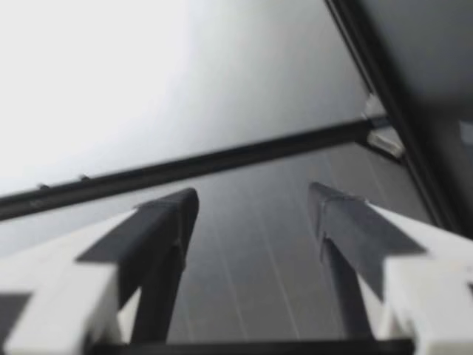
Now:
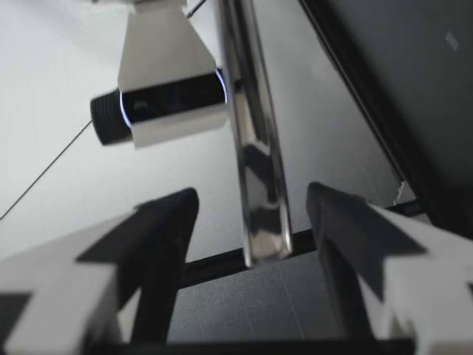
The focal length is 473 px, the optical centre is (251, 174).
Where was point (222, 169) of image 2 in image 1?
[187, 75]
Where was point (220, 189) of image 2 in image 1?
[184, 95]
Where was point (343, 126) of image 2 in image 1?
[314, 40]
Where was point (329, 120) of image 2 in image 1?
[301, 32]
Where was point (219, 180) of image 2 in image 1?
[184, 86]
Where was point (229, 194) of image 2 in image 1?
[193, 100]
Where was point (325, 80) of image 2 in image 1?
out of view
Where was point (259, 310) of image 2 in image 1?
[219, 215]
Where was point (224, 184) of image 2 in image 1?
[188, 90]
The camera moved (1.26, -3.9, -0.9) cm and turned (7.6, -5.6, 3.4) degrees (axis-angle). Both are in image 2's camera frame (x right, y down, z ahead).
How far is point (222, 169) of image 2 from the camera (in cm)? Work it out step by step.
In image 1: (187, 75)
Lens distortion: small
Without the rotation = (187, 75) rotated by (-7.6, 5.6, -3.4) degrees = (231, 142)
Disparity in y = 142 - 169 = -27 px
Pixels from centre = 142 - 174 = -32 px
Depth = (focal length * move down - pixels from centre * move ahead) / disparity = (473 * (-3.9) - (-32) * (-0.9)) / (-27) = (-1844.7 - 28.8) / (-27) = -1873.5 / (-27) = 69.4 cm
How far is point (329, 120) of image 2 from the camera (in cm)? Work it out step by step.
In image 1: (301, 32)
Lens distortion: small
Without the rotation = (301, 32) rotated by (-7.6, 5.6, -3.4) degrees = (340, 93)
Disparity in y = 93 - 120 = -27 px
Pixels from centre = 93 - 174 = -81 px
Depth = (focal length * move down - pixels from centre * move ahead) / disparity = (473 * (-3.9) - (-81) * (-0.9)) / (-27) = (-1844.7 - 72.9) / (-27) = -1917.6 / (-27) = 71.0 cm
